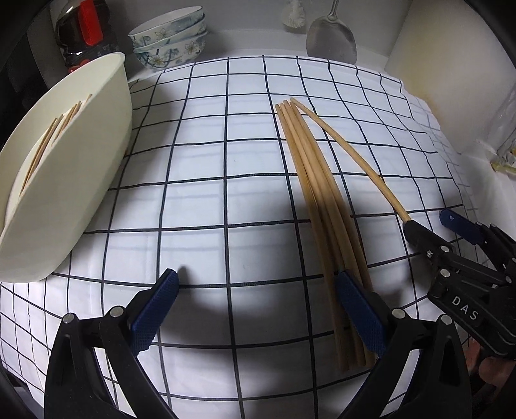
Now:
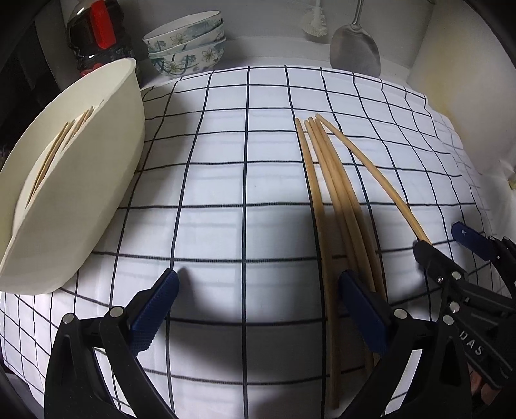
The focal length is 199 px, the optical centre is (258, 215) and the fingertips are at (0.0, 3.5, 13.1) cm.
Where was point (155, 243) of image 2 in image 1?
[144, 217]
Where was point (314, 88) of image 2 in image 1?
[290, 75]
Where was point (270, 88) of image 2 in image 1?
[248, 76]
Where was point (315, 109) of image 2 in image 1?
[290, 93]
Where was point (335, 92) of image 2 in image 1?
[310, 78]
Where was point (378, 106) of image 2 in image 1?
[353, 90]
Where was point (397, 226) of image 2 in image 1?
[370, 194]
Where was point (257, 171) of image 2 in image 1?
[236, 148]
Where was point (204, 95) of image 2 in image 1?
[187, 85]
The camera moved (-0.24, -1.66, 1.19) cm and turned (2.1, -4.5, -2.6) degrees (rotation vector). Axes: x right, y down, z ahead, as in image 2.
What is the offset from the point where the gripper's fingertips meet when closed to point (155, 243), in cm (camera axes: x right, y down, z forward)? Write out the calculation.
Same point in image 1: (144, 217)
Lens distortion: too large to triangulate
Estimated depth ≈ 12.3 cm
Right of the camera ≈ -7.1 cm
Down from the camera ≈ 2.0 cm
From the fingertips = (right, down, depth) − fingertips = (-7.1, 2.0, 12.3) − (0.0, 3.5, 13.1) = (-7.1, -1.5, -0.8) cm
Would the fingertips close on that exact spot? no
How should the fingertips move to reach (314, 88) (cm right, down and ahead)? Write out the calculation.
Same point in image 1: (290, 75)
Lens distortion: too large to triangulate
Estimated depth ≈ 19.6 cm
Right of the camera ≈ 6.7 cm
Down from the camera ≈ -15.3 cm
From the fingertips = (right, down, depth) − fingertips = (6.7, -15.3, 19.6) − (0.0, 3.5, 13.1) = (6.7, -18.8, 6.5) cm
Would the fingertips close on that exact spot? no
